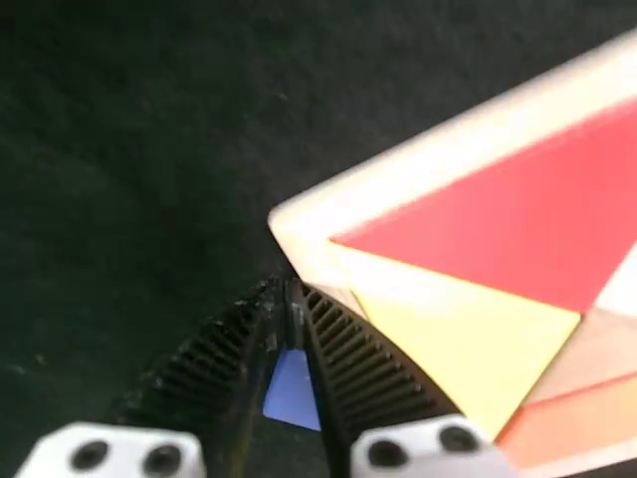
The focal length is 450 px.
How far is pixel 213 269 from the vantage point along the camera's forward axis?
0.12 metres

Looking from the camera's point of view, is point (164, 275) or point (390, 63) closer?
point (390, 63)

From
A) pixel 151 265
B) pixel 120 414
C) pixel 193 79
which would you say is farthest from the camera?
pixel 151 265

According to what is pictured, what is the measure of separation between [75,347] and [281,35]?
0.11m

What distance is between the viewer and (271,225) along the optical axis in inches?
4.63

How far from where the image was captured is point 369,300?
4.87 inches

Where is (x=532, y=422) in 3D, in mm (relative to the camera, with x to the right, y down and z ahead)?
(70, 61, 144)

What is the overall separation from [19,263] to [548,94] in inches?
5.54

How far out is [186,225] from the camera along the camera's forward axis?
12.0cm

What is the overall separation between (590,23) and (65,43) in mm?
115

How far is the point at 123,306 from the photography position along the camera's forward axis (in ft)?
0.43

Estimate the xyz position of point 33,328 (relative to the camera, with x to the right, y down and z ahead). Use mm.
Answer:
(-83, 28, 134)

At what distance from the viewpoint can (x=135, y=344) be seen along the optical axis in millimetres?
137

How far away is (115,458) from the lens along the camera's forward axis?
0.07 metres

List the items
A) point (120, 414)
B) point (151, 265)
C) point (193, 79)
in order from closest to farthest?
point (120, 414) < point (193, 79) < point (151, 265)

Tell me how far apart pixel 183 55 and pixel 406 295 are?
0.267ft

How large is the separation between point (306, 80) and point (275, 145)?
0.67 inches

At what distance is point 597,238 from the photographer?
4.59 inches

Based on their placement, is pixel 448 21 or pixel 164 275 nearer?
pixel 448 21

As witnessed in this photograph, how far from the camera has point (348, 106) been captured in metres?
0.11

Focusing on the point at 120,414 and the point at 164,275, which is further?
the point at 164,275

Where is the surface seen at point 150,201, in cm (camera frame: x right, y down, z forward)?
(-4.2, -0.8, 11.7)

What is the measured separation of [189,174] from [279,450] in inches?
3.97
